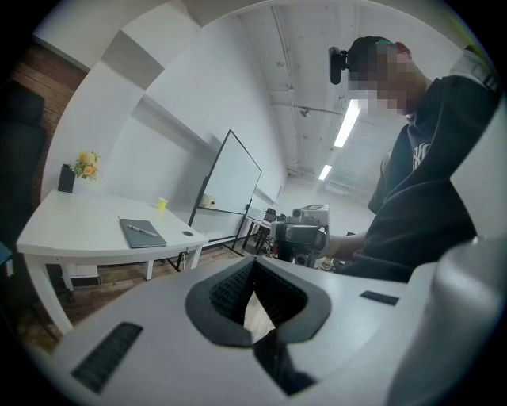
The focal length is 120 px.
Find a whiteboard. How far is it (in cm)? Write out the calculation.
Pixel: (234, 174)
Edges: (219, 210), (245, 150)
Apparent span = √((245 - 219)² + (210 - 150)²) = 65 px
Actual span ≈ 85.6 cm
Depth = focal length · actual span / apparent span = 120 · 85.6 / 65 = 158.0 cm
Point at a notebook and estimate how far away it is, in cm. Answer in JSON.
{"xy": [145, 241], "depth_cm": 34.1}
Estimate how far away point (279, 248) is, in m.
0.212
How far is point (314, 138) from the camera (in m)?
2.726
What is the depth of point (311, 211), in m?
0.257
